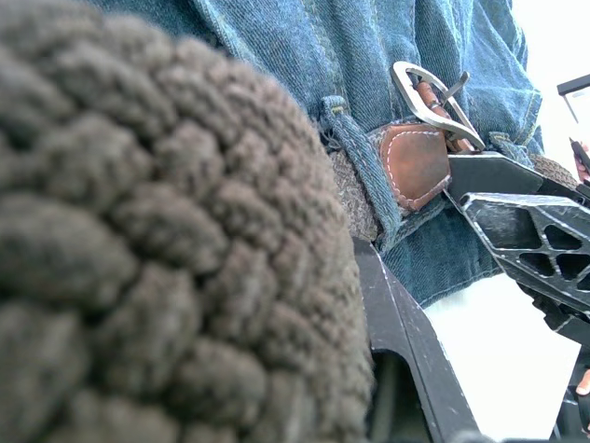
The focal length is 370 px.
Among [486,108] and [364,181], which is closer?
[364,181]

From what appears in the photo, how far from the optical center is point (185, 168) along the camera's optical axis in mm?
43

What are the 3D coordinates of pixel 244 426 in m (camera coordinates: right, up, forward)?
(-0.006, -0.023, 0.041)

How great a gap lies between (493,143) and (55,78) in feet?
0.62

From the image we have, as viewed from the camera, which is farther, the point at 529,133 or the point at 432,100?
the point at 529,133

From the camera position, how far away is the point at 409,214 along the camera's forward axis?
124 millimetres

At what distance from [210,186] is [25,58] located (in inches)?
0.98

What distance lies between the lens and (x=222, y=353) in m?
0.04

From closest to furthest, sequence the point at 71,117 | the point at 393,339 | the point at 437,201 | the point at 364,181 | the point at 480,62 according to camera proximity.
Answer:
the point at 71,117 < the point at 393,339 < the point at 364,181 < the point at 437,201 < the point at 480,62

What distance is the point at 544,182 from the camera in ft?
0.48

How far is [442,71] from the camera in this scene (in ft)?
0.59

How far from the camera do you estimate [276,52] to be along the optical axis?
105 mm

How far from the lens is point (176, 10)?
3.58 inches

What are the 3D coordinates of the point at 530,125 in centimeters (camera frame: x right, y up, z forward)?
(12.9, 5.3, 19.9)

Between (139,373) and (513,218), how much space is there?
118 millimetres

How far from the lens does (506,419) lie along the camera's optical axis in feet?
0.63

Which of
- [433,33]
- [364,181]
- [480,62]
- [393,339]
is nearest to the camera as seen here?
[393,339]

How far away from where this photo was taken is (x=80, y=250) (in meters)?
0.04

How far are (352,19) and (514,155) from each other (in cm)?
10.2

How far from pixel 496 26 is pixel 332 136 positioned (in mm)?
273

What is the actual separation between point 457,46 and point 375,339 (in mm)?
177

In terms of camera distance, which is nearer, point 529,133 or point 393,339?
point 393,339

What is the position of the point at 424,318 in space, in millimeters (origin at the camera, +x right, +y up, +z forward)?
(24, -18, 67)
